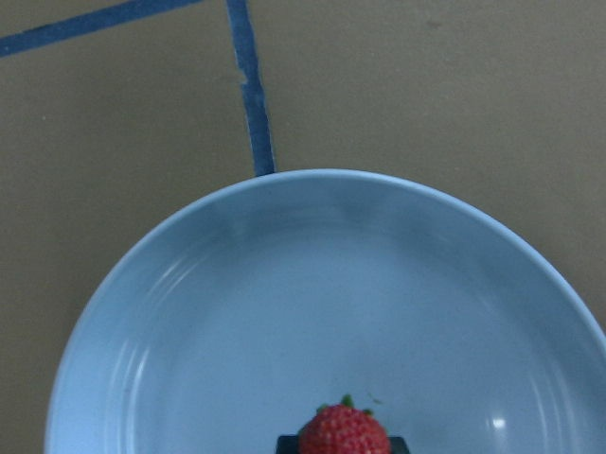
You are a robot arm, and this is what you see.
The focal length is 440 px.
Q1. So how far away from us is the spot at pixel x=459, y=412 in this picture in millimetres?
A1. 162 millimetres.

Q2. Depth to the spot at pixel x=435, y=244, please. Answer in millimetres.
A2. 161 millimetres.

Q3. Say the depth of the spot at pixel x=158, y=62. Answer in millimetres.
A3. 197 millimetres.

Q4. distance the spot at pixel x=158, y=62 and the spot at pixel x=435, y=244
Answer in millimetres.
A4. 144 millimetres.

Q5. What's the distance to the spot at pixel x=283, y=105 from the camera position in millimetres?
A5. 187 millimetres.

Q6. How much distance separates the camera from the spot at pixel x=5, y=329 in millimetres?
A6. 197 millimetres.

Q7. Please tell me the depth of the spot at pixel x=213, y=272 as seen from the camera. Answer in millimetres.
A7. 177 millimetres.

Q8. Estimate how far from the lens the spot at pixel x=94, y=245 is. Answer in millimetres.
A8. 194 millimetres.

